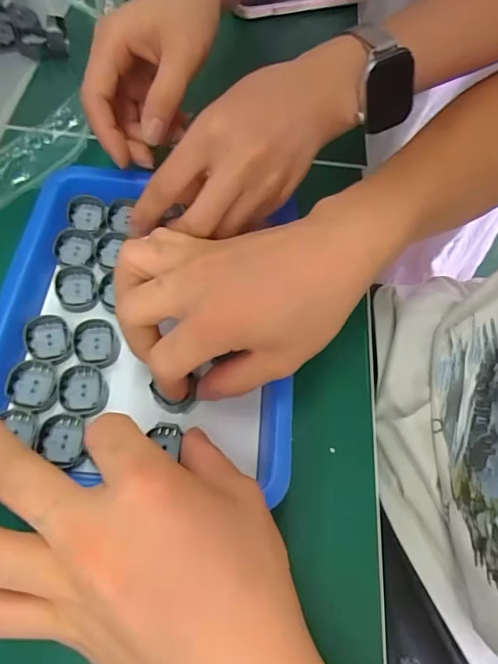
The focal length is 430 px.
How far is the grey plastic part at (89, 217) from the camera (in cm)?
30.0
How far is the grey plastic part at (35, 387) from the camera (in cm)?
24.2
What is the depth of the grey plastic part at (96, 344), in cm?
26.0
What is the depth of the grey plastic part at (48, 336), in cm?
25.5
